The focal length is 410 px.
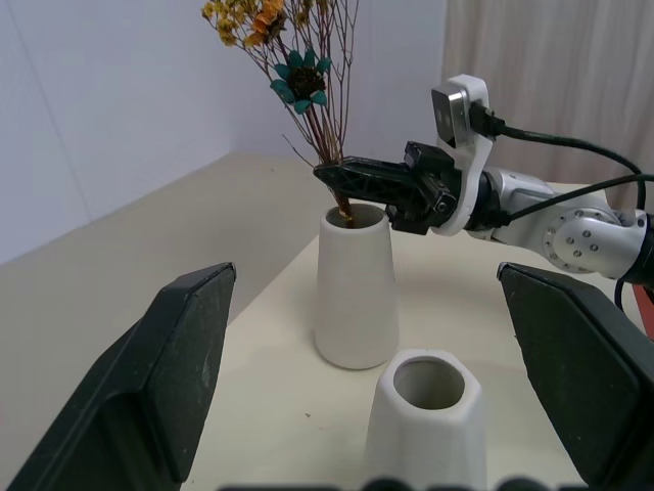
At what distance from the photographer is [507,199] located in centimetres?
31.0

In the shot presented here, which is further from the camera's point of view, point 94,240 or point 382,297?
point 94,240

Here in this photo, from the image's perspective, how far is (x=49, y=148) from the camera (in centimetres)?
59.1

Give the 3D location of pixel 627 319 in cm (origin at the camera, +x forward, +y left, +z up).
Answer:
(6.9, -5.3, -1.3)

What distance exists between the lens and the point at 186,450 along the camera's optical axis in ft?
0.233

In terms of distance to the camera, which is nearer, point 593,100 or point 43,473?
point 43,473

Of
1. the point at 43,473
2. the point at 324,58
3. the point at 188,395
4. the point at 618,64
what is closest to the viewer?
the point at 43,473

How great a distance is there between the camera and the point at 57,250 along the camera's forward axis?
0.585 metres

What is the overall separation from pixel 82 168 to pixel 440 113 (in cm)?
59.8

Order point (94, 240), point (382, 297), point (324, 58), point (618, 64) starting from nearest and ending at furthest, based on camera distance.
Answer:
point (324, 58), point (382, 297), point (94, 240), point (618, 64)

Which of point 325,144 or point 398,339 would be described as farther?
point 398,339

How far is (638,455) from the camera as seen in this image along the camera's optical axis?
0.201 feet

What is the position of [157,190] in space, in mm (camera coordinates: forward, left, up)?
(773, 324, 109)

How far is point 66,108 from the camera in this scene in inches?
23.87

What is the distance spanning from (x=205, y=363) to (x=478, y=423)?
141mm

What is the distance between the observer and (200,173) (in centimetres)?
83.9

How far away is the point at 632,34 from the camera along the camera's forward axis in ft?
2.957

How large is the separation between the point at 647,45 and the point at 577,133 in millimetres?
221

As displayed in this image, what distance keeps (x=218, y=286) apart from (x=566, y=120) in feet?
3.849

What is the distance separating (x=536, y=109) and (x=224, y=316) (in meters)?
1.158

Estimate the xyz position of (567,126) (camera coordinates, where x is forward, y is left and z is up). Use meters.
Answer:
(1.018, -0.622, 0.311)

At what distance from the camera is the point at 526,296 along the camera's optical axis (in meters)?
0.091

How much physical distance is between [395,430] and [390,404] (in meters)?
0.012
